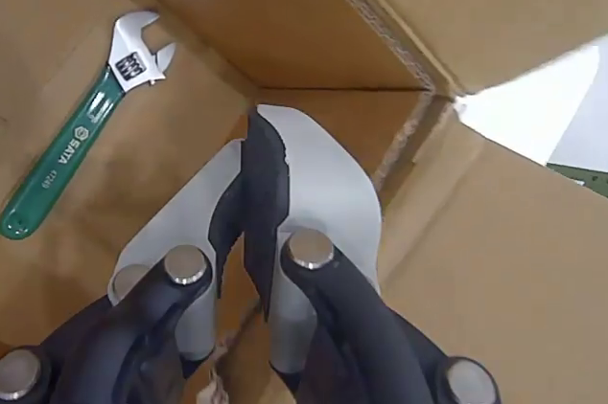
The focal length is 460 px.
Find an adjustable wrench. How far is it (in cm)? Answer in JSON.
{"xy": [84, 130], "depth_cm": 27.2}
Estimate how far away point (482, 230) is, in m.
0.163
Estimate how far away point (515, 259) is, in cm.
16.3
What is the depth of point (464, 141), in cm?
16.7
